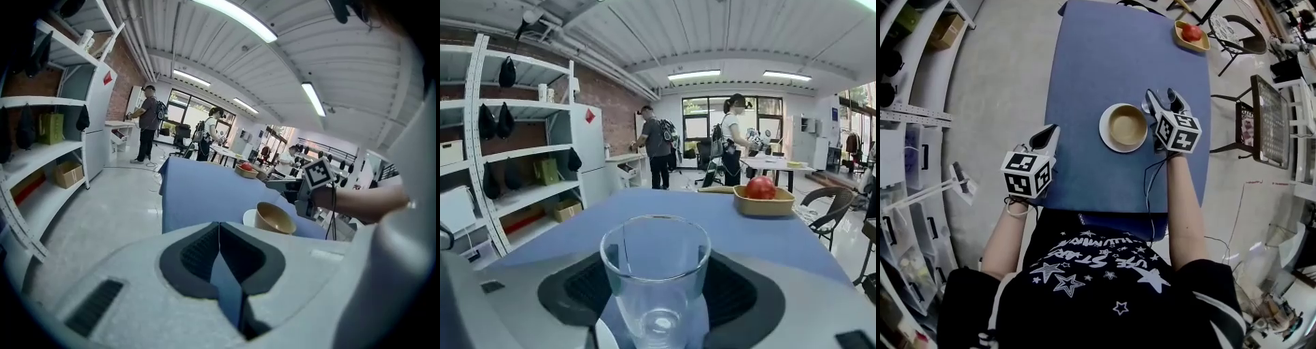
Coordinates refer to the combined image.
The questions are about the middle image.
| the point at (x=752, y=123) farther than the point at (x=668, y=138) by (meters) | 1.60 |
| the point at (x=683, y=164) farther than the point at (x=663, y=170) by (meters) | 2.15 |
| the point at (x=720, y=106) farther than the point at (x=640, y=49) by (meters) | 2.02 |
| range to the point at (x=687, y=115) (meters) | 4.76 |
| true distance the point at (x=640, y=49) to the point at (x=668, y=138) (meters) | 1.97 |
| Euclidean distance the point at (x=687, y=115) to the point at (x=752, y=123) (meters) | 2.27 |
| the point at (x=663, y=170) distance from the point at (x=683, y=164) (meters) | 2.30 |
